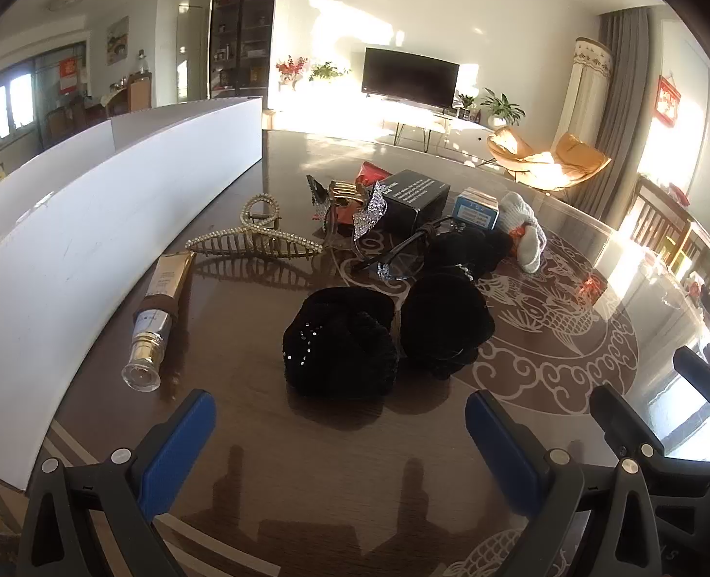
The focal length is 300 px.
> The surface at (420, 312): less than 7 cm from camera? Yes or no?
no
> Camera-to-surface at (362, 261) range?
24.6 cm
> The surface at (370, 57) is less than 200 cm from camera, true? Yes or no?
no
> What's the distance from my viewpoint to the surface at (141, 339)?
13.1 cm
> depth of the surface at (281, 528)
9.7 cm
